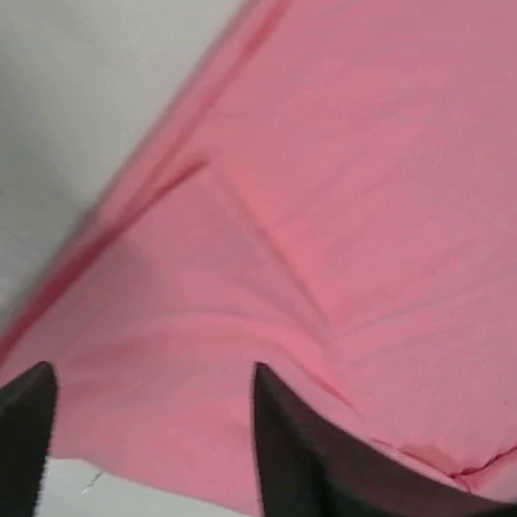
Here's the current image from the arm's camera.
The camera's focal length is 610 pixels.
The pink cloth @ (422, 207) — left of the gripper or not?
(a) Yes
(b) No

b

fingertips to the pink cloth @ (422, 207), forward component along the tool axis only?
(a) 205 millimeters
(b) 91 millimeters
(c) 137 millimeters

c

